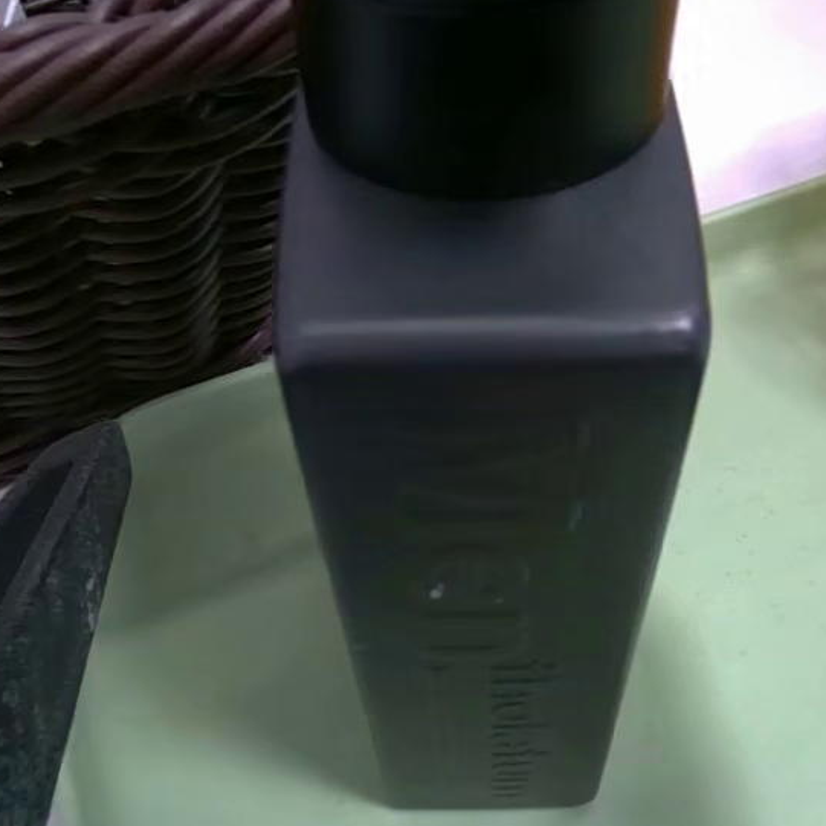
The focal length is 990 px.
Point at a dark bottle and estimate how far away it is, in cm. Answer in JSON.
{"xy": [493, 512], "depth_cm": 8.5}
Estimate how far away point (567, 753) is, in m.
0.130
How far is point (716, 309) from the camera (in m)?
0.215
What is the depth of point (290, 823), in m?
0.154
